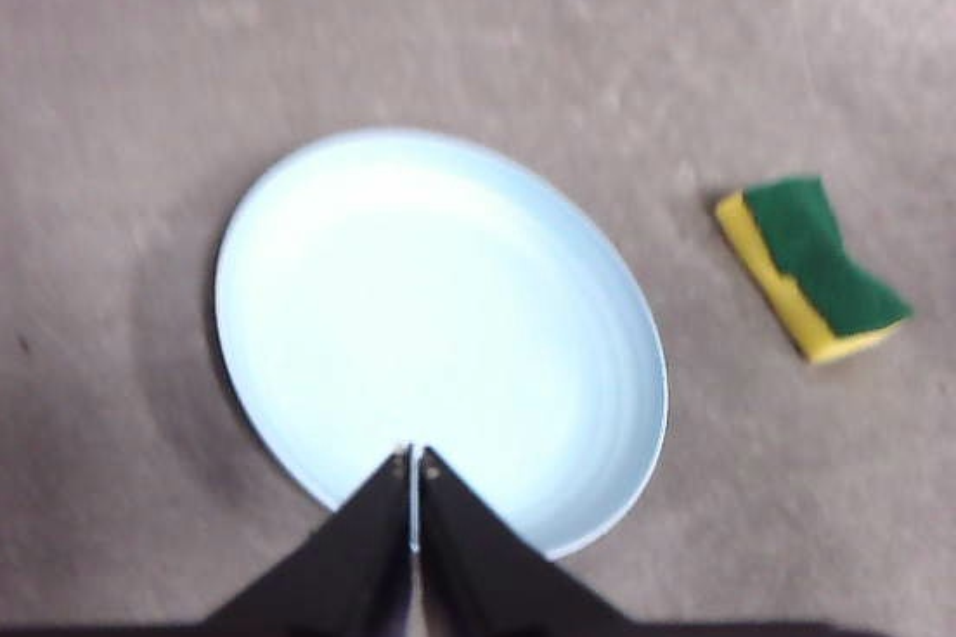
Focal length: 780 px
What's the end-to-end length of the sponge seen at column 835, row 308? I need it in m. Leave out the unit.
0.103
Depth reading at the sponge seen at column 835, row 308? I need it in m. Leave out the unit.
0.415
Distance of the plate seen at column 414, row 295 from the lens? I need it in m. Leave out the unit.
0.349
